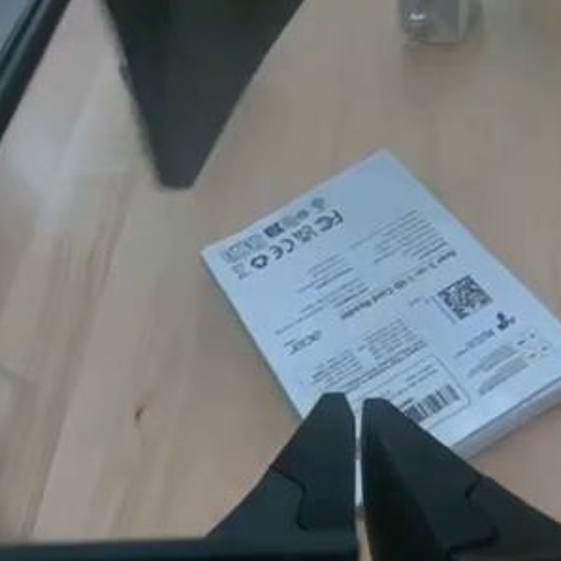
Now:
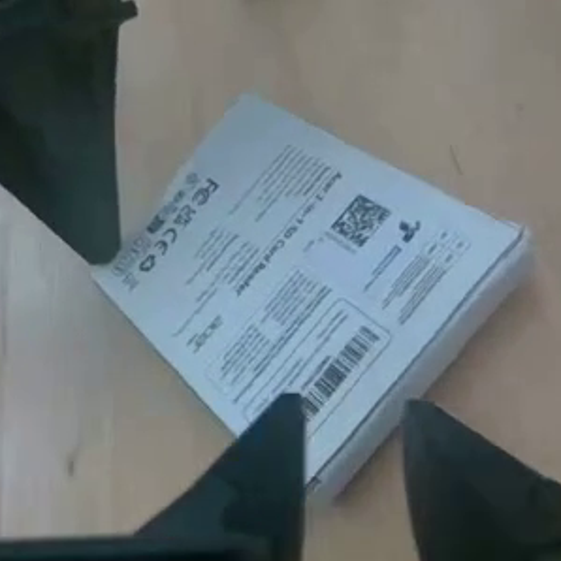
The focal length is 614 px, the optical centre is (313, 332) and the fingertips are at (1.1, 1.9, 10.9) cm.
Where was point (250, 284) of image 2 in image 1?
[355, 314]
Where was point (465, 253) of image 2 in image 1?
[547, 356]
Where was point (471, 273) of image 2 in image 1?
[548, 374]
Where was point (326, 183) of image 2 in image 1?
[441, 256]
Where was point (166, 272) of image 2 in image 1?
[277, 275]
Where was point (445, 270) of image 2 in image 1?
[527, 363]
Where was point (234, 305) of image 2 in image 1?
[336, 327]
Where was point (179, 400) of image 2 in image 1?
[265, 391]
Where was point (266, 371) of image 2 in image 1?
[354, 392]
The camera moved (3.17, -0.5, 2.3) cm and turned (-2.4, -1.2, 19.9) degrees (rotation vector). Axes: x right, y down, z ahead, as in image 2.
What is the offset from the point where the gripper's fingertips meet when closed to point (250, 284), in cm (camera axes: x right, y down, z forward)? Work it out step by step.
In image 1: (355, 314)
Lens distortion: small
Corrected for the turn = (355, 314) rotated by (2.4, 1.2, -19.9) degrees = (355, 273)
Parallax in x = 355 - 250 = 105 px
Pixels from centre = 355 - 313 = 42 px
Depth = (focal length * move right - pixels from centre * move ahead) / parallax = (614 * 3.17 - 42 * 2.3) / 105 = (1946.38 - 96.6) / 105 = 1849.78 / 105 = 17.6 cm
Right of the camera = (x - centre x) * depth / focal length = (250 - 313) * 17.6 / 614 = -1.8 cm
Down from the camera = (y - centre y) * depth / focal length = (284 - 332) * 17.6 / 614 = -1.4 cm
Offset = (right, down, depth) - fingertips = (-1.8, -1.4, 17.6) - (1.1, 1.9, 10.9) = (-2.9, -3.3, 6.7) cm
Would the fingertips close on that exact spot? no
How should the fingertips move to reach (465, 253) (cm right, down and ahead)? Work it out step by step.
In image 1: (547, 356)
Lens distortion: small
Corrected for the turn = (547, 356) rotated by (2.4, 1.2, -19.9) degrees = (552, 247)
Parallax in x = 552 - 465 = 87 px
Pixels from centre = 552 - 313 = 239 px
Depth = (focal length * move right - pixels from centre * move ahead) / parallax = (614 * 3.17 - 239 * 2.3) / 87 = (1946.38 - 549.7) / 87 = 1396.68 / 87 = 16.1 cm
Right of the camera = (x - centre x) * depth / focal length = (465 - 313) * 16.1 / 614 = 4.0 cm
Down from the camera = (y - centre y) * depth / focal length = (253 - 332) * 16.1 / 614 = -2.1 cm
Offset = (right, down, depth) - fingertips = (4.0, -2.1, 16.1) - (1.1, 1.9, 10.9) = (2.9, -4.0, 5.2) cm
Would the fingertips close on that exact spot? no
